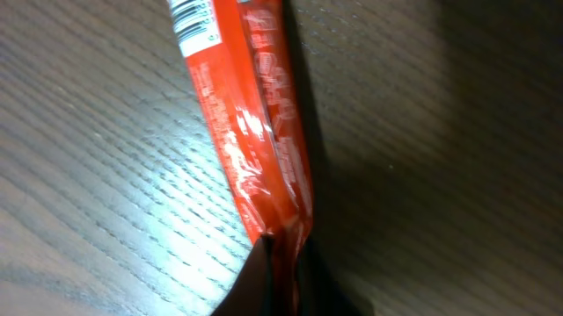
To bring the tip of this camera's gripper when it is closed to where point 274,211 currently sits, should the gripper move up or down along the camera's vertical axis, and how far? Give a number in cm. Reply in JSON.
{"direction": "up", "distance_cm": 1.9}

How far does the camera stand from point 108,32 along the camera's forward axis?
92 mm

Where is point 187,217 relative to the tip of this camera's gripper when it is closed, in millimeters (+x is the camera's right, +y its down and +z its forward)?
(-32, -13, 7)

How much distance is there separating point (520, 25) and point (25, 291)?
199 millimetres

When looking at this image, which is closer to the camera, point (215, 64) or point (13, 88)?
point (215, 64)

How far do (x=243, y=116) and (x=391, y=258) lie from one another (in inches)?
2.67

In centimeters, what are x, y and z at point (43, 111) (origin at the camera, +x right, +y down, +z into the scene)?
(-8.4, -1.6, 10.1)

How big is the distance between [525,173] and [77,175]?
0.149m

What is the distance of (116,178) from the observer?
4.02 inches

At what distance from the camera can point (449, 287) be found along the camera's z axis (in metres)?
0.095

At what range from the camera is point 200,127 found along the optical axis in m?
0.095

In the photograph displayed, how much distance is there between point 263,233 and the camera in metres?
0.085

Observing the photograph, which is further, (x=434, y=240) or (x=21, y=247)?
(x=21, y=247)

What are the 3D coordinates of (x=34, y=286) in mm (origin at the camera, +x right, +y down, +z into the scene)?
(-100, 53, 116)

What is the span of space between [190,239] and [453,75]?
0.331ft

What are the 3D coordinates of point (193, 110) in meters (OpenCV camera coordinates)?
(-0.028, -0.015, 0.094)

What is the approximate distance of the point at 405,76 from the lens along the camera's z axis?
0.276ft

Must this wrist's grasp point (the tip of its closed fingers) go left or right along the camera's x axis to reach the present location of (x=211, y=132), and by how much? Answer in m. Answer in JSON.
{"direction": "left", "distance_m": 0.019}

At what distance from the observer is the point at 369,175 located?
91mm

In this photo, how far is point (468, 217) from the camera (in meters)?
0.090

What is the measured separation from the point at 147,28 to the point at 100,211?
0.222ft

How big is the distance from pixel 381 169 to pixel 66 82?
0.361 feet

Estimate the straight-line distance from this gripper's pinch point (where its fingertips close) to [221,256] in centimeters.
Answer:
2.2

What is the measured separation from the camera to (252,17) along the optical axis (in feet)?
0.244
